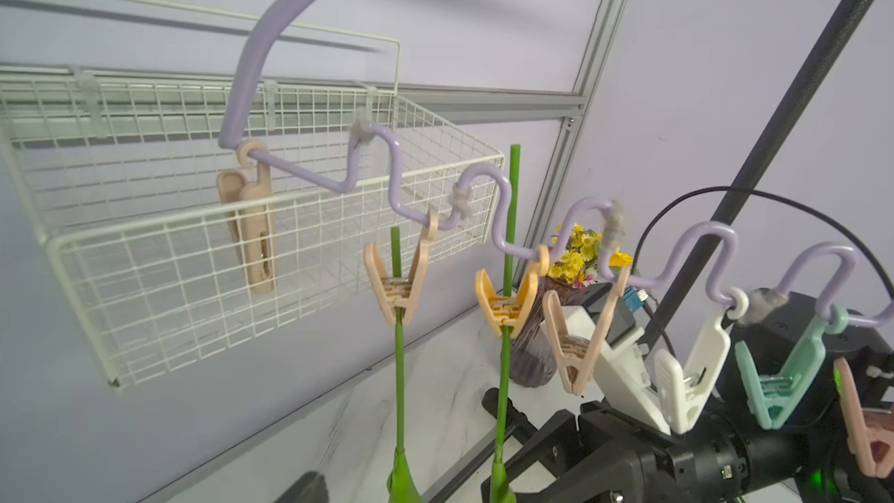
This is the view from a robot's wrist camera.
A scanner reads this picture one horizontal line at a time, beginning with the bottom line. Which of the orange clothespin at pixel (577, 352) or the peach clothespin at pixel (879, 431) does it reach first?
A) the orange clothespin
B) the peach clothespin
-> B)
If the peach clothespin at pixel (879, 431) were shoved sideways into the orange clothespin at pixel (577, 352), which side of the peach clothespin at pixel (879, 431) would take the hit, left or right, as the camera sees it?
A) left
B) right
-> A)
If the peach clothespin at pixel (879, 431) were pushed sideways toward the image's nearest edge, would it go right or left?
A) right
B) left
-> A)
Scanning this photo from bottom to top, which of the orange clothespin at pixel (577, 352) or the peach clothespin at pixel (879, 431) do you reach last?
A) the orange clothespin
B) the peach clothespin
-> A)
